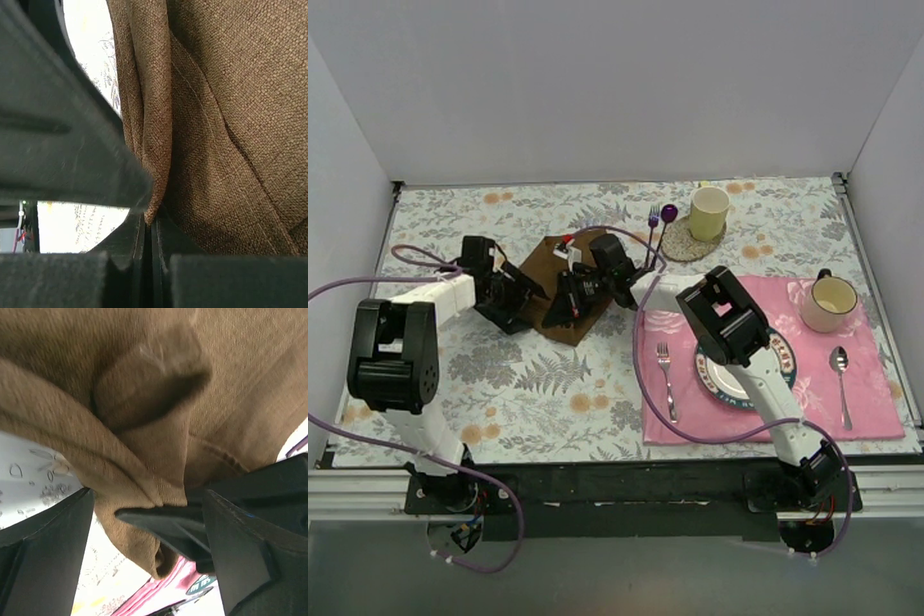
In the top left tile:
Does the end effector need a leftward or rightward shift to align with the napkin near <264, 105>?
Easy: right.

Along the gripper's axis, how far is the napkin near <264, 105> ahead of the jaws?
Still 0.006 m.

